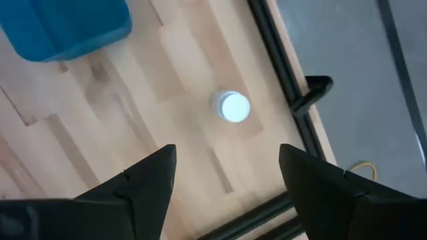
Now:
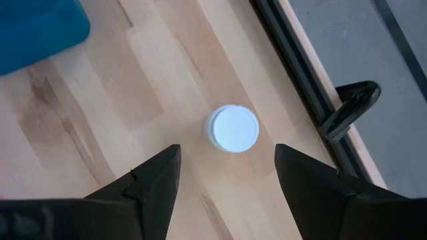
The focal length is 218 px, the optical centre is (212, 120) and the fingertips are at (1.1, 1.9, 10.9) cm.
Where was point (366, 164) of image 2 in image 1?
[318, 133]
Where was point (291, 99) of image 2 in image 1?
[273, 85]
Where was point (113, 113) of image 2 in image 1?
[148, 90]
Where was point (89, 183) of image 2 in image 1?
[132, 138]
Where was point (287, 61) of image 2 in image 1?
[273, 56]
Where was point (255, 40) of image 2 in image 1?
[251, 38]
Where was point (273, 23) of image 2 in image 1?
[264, 27]
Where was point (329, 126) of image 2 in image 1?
[296, 107]
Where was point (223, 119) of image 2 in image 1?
[229, 102]
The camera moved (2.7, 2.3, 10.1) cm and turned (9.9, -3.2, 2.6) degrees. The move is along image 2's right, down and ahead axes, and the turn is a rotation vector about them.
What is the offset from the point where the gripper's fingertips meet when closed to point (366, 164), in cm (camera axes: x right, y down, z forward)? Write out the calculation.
In image 1: (318, 133)
Lens distortion: small
Without the rotation = (318, 133) rotated by (-9.9, 3.2, -2.6) degrees = (338, 167)
Parallax in x = 338 − 366 = -28 px
Pixels from centre = 338 − 212 = 126 px
Depth = (focal length × move right − pixels from centre × move ahead) ÷ parallax = (218 × 2.7 − 126 × 10.1) ÷ (-28) = (588.6 − 1272.6) ÷ (-28) = -684 ÷ (-28) = 24.4 cm
Right of the camera ≈ 17.5 cm
Down from the camera ≈ 5.0 cm
From the fingertips = (right, down, depth) − fingertips = (17.5, 5.0, 24.4) − (1.1, 1.9, 10.9) = (16.4, 3.1, 13.5) cm
Between the fingers? no
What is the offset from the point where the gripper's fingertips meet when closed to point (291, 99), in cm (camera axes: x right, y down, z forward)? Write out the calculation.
In image 1: (273, 85)
Lens distortion: small
Without the rotation = (273, 85) rotated by (-9.9, 3.2, -2.6) degrees = (285, 120)
Parallax in y = 120 − 99 = 21 px
Pixels from centre = 120 − 120 = 0 px
Depth = (focal length × move down − pixels from centre × move ahead) ÷ parallax = (218 × 2.3 − 0 × 10.1) ÷ 21 = (501.4 − 0) ÷ 21 = 501.4 ÷ 21 = 23.9 cm
Right of the camera = (x − centre x) × depth ÷ focal length = (291 − 212) × 23.9 ÷ 218 = 8.7 cm
Down from the camera = (y − centre y) × depth ÷ focal length = (99 − 120) × 23.9 ÷ 218 = -2.3 cm
From the fingertips = (right, down, depth) − fingertips = (8.7, -2.3, 23.9) − (1.1, 1.9, 10.9) = (7.6, -4.2, 13.0) cm
Between the fingers? no
